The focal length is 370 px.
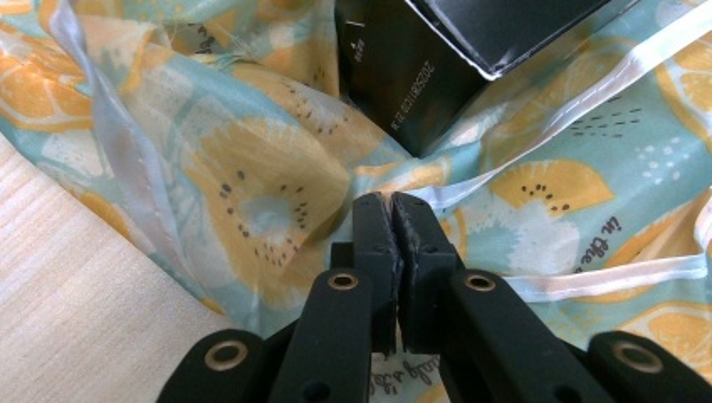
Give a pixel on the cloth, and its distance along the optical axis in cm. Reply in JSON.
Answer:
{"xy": [251, 183], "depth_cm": 10.5}

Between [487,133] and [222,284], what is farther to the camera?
[487,133]

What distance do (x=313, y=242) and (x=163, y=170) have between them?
45mm

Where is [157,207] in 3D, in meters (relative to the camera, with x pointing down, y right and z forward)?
(0.001, -0.051, 0.092)

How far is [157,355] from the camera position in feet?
0.341

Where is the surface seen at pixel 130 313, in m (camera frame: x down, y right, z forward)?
(0.033, -0.066, 0.106)

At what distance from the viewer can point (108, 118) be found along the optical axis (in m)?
0.096

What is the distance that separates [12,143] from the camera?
10.4 cm

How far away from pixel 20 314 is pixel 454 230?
0.406 ft

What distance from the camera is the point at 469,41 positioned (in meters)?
0.079

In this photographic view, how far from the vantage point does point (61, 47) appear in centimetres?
10.5

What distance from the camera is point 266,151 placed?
0.101 metres

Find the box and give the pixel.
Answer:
(420, 76)

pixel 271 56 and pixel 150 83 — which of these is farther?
pixel 271 56

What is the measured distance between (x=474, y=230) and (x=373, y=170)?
1.26 inches

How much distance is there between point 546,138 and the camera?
0.116m

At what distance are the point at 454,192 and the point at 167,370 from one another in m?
0.096

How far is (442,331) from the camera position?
0.073m
